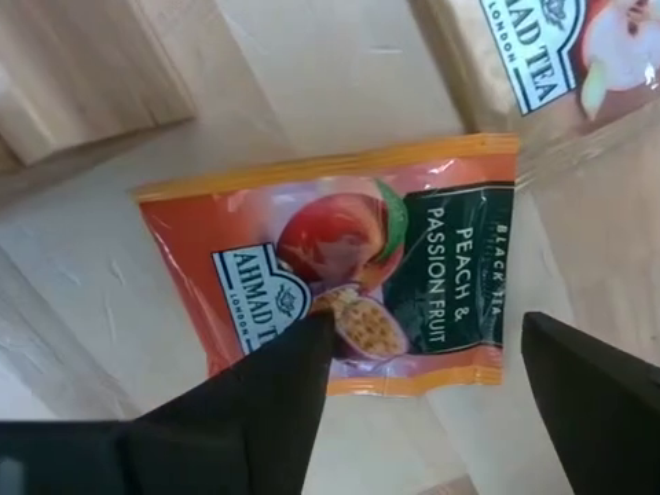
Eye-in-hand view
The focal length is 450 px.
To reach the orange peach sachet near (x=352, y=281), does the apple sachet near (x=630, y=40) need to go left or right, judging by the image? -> left
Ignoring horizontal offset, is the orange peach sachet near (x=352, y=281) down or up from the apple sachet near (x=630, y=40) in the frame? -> down
